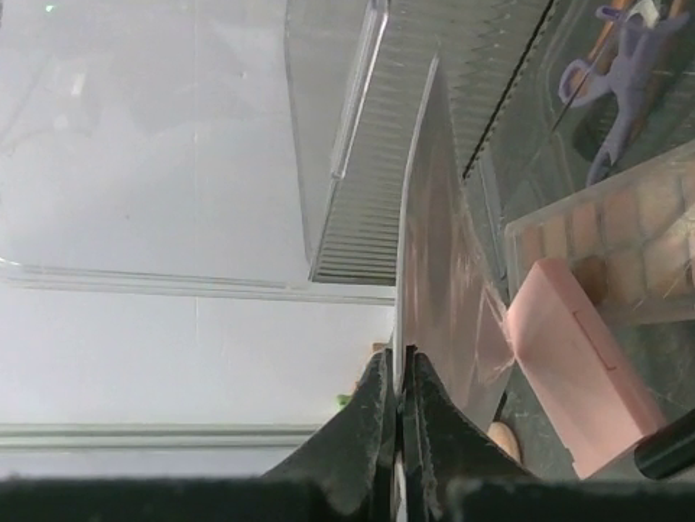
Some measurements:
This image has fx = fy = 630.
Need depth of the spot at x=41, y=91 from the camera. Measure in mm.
Approximately 324 millimetres.
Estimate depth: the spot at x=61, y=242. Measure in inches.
Close to 11.2 inches.
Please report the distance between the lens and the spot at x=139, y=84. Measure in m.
Maybe 0.344 metres.
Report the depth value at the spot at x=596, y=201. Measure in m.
About 0.228 metres.
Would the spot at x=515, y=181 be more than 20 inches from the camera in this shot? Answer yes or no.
no
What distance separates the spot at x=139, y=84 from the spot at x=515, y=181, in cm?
Approximately 23.2 centimetres.
